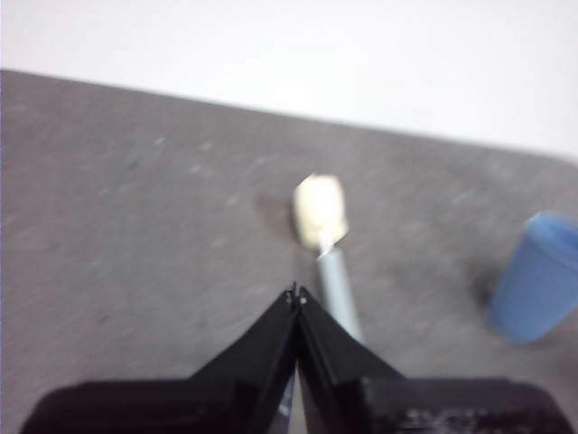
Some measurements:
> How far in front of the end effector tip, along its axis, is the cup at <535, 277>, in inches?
9.0
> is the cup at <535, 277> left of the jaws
Nope
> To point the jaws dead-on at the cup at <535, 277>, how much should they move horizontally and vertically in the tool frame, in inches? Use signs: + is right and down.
(8.8, 4.6)
